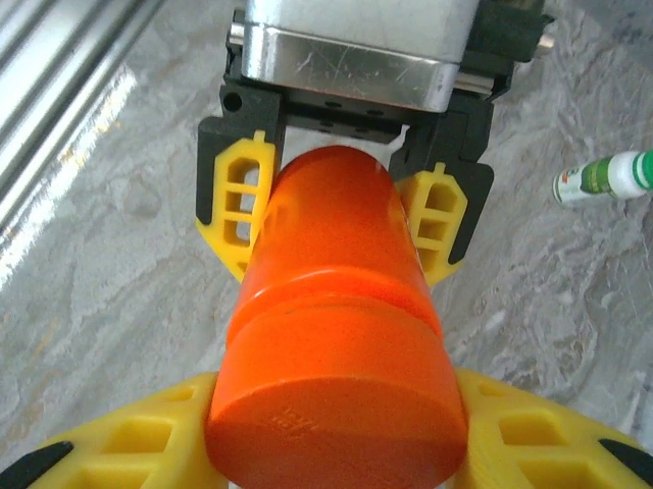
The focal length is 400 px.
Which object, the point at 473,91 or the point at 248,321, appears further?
the point at 473,91

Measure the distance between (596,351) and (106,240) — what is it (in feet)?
1.839

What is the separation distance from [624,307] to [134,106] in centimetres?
61.5

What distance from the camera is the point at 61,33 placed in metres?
0.323

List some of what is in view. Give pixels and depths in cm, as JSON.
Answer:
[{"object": "cap", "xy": [337, 408], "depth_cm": 6.3}]

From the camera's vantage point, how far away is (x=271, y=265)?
8.7 centimetres

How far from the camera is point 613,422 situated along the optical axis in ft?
1.622

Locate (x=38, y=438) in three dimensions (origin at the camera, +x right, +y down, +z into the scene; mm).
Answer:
(-219, 146, 298)

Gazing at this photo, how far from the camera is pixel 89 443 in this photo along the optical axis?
62 mm

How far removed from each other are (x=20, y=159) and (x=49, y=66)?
80 mm

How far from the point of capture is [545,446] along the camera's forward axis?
0.062 meters

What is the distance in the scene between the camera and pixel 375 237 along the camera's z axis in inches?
3.60

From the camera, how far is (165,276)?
336 mm

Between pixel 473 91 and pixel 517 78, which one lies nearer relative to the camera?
pixel 473 91

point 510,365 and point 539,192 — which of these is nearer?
point 510,365

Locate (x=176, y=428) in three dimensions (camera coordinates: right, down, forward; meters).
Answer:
(-0.026, 0.031, 0.066)

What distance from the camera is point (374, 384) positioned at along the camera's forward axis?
6.1 centimetres

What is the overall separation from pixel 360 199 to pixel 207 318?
0.901 ft
